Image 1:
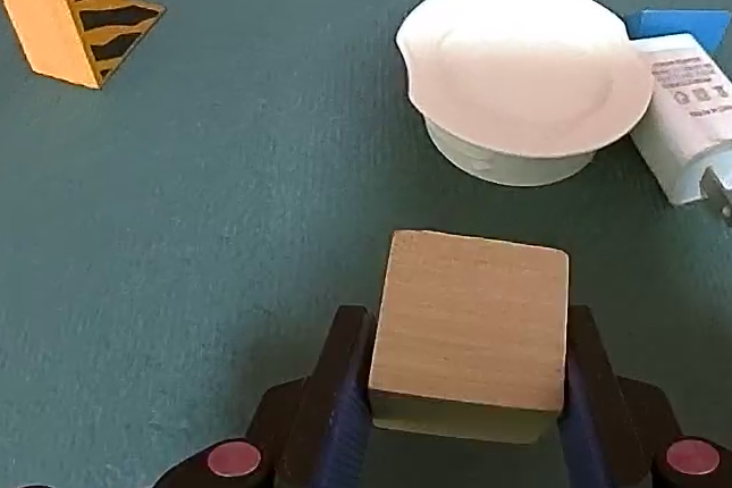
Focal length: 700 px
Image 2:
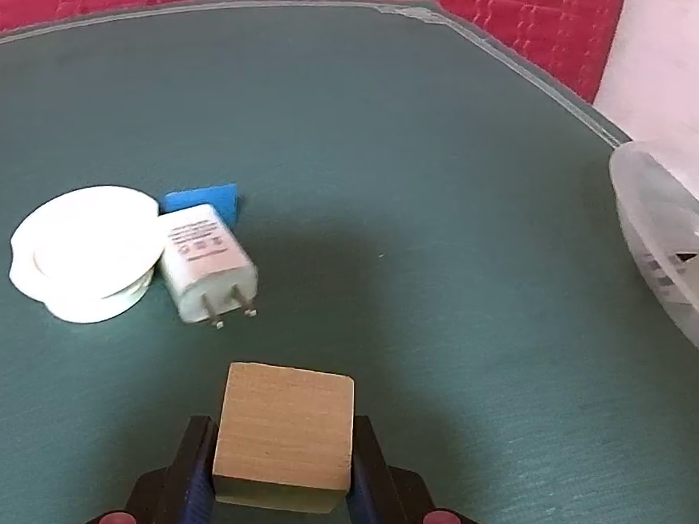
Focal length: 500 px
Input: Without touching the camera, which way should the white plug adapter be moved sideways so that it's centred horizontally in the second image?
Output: right
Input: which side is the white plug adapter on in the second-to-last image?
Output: right
